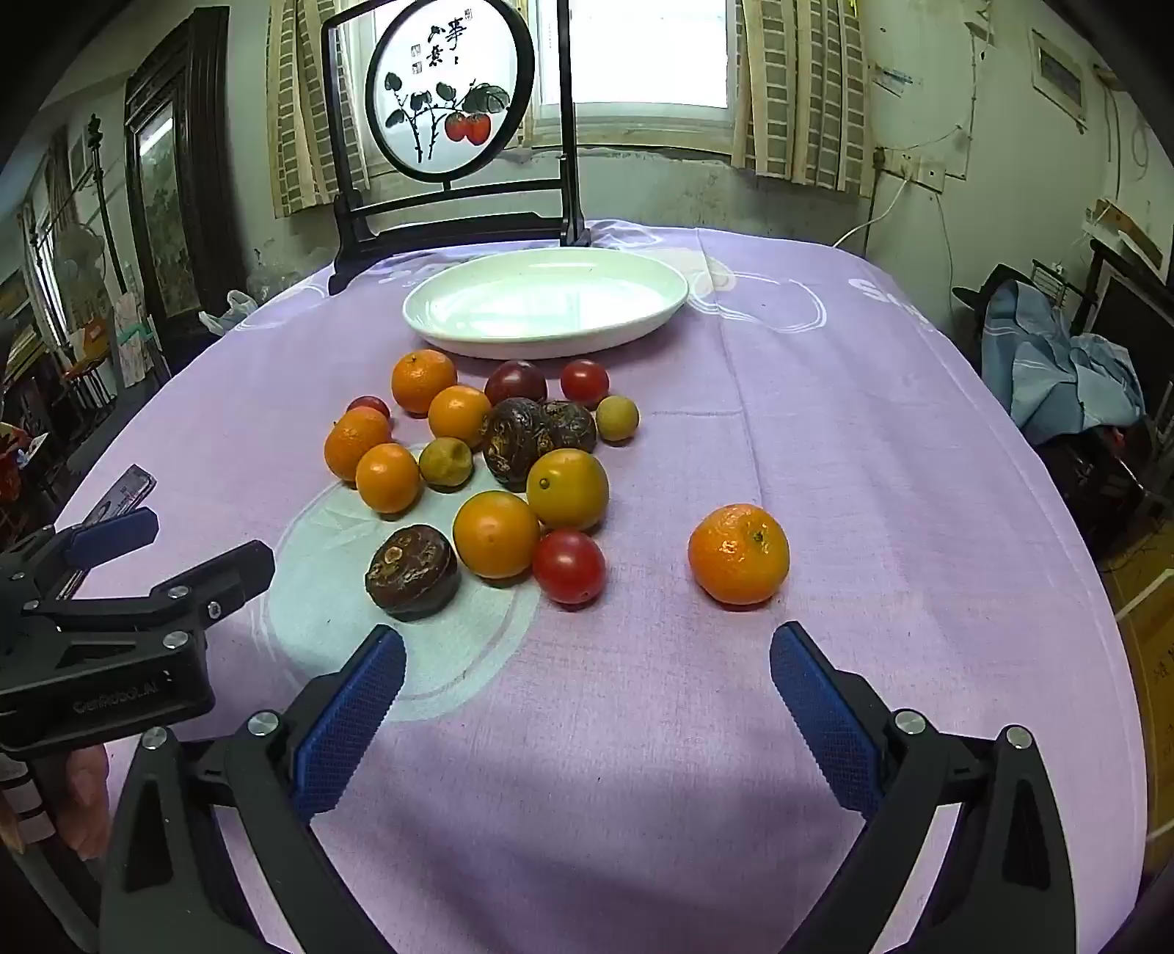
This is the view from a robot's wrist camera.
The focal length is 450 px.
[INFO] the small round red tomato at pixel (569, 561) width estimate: 3 cm.
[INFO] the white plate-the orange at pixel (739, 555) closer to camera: The orange.
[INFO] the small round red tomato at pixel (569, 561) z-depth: 17 cm.
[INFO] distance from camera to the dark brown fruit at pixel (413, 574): 17 cm.
